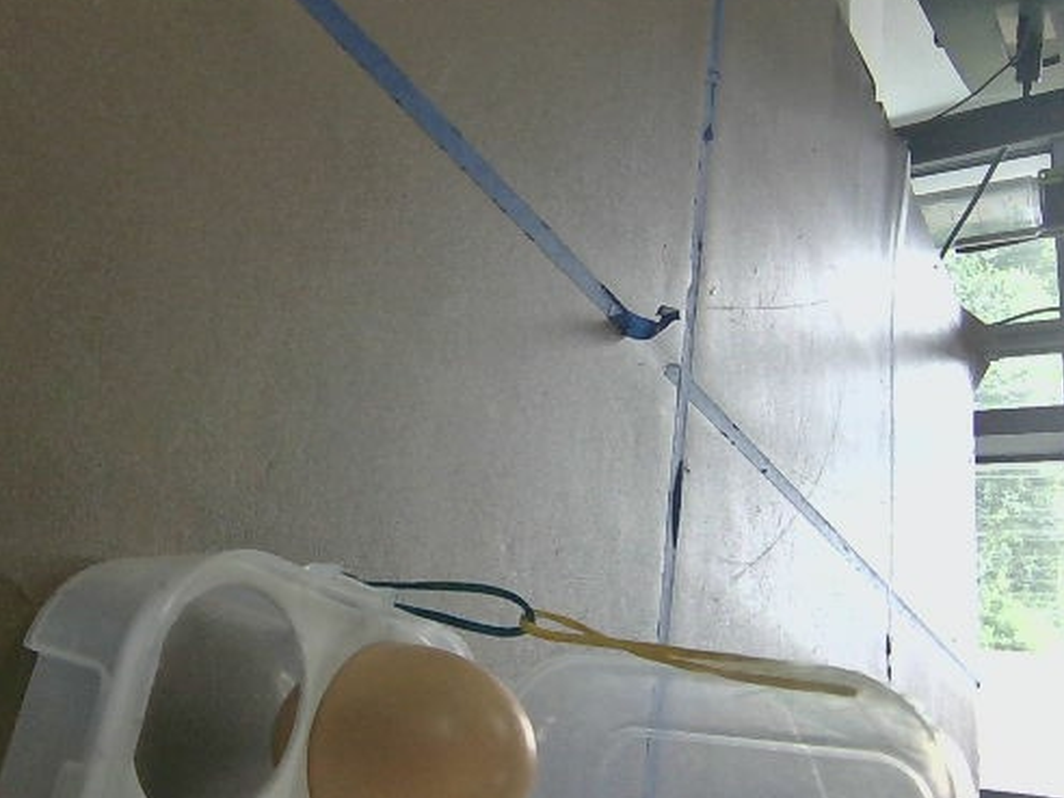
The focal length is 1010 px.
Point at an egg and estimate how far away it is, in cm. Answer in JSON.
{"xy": [420, 745], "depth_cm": 19.6}
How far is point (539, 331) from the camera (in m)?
0.35
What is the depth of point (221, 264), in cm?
23.3
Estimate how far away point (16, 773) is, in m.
0.17
